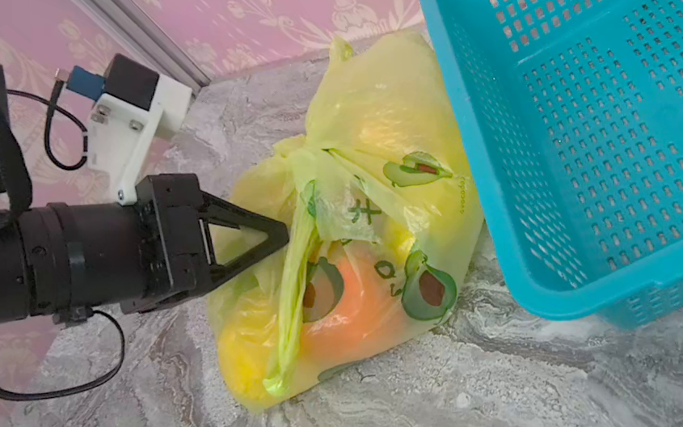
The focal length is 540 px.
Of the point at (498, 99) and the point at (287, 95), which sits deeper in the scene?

The point at (287, 95).

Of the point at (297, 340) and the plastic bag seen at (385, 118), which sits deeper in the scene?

The plastic bag seen at (385, 118).

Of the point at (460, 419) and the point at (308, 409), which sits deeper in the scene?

The point at (308, 409).

